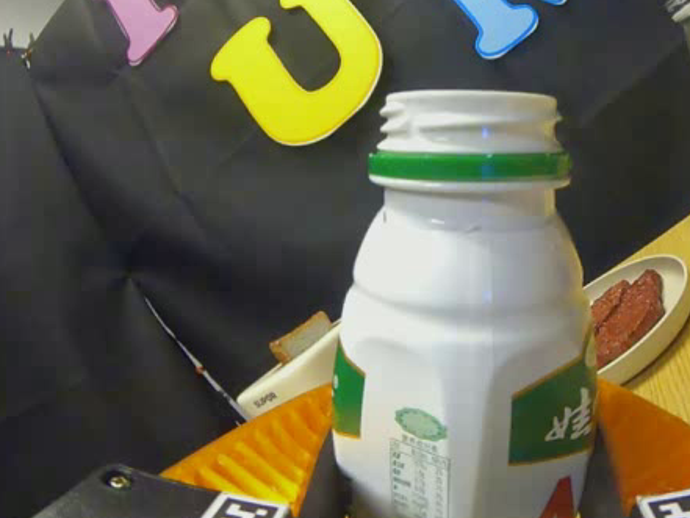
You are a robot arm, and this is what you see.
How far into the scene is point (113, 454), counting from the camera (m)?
Roughly 0.776m from the viewpoint.
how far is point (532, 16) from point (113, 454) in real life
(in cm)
Approximately 109.3cm.
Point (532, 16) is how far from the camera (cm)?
The camera is 67.1cm from point (532, 16).
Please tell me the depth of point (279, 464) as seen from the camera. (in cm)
10.4cm or so.
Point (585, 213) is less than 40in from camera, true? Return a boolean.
true
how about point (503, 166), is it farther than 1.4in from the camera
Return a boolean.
true
